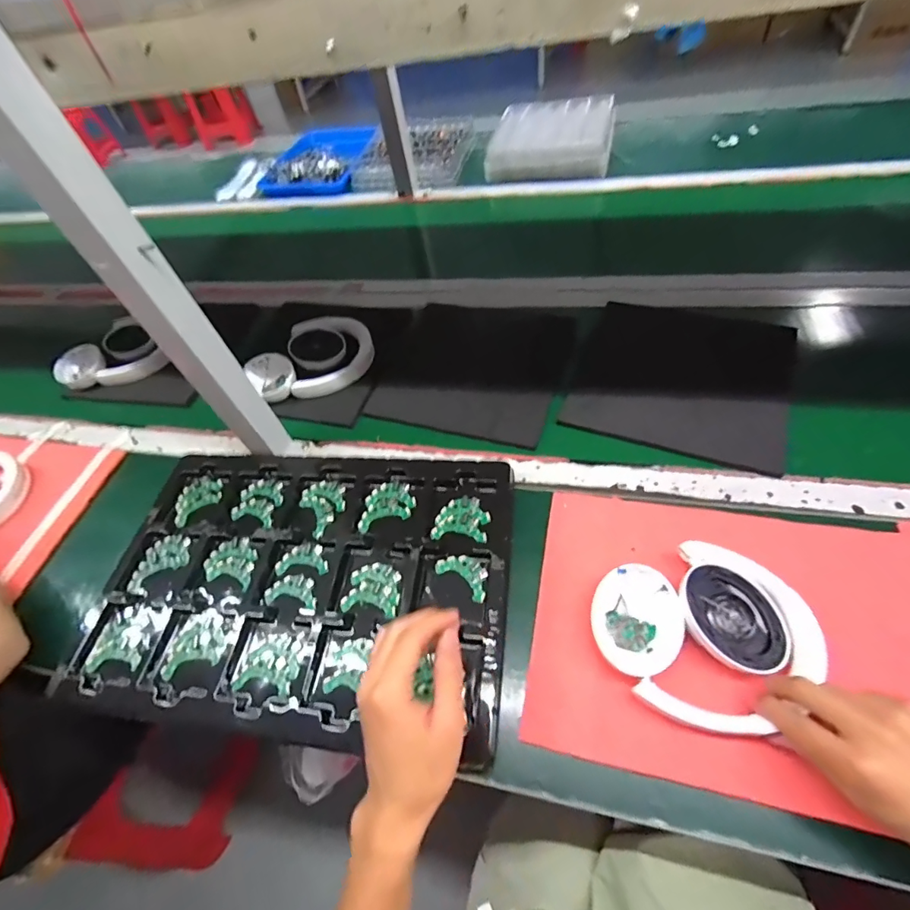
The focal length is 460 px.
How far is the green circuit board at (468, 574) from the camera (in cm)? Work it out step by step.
Endpoints: (435, 562), (485, 599)
Actual span ≈ 6.5 cm
Span in pixels = √((485 - 435)² + (599 - 562)²) = 62 px
Distance from the camera = focal length × actual span / span in pixels = 460 × 6.5 / 62 = 48.2 cm
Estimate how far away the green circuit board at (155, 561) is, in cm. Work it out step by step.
Endpoints: (126, 587), (191, 541)
Actual span ≈ 9.6 cm
Span in pixels = √((191 - 126)² + (587 - 541)²) = 80 px
Distance from the camera = focal length × actual span / span in pixels = 460 × 9.6 / 80 = 55.2 cm
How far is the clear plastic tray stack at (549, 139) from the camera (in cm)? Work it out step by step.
Endpoints: (488, 143), (613, 138)
Actual span ≈ 28.8 cm
Span in pixels = √((613 - 488)² + (143 - 138)²) = 125 px
Distance from the camera = focal length × actual span / span in pixels = 460 × 28.8 / 125 = 106.0 cm
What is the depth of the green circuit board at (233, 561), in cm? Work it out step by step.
Endpoints: (203, 563), (255, 563)
Actual span ≈ 6.1 cm
Span in pixels = 255 - 203 = 52 px
Distance from the camera = focal length × actual span / span in pixels = 460 × 6.1 / 52 = 54.0 cm
